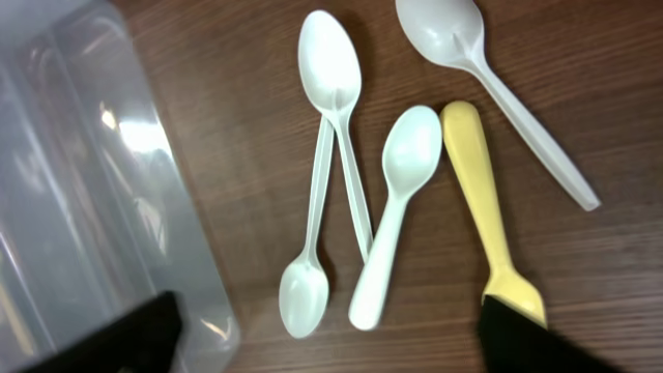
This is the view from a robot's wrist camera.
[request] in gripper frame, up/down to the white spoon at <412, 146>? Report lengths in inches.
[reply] Up: 0.3 in
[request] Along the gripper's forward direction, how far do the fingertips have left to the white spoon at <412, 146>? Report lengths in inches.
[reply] 5.0 in
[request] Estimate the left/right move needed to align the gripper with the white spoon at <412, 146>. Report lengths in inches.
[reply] Right: 2.0 in
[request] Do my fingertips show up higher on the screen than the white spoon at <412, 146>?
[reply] No
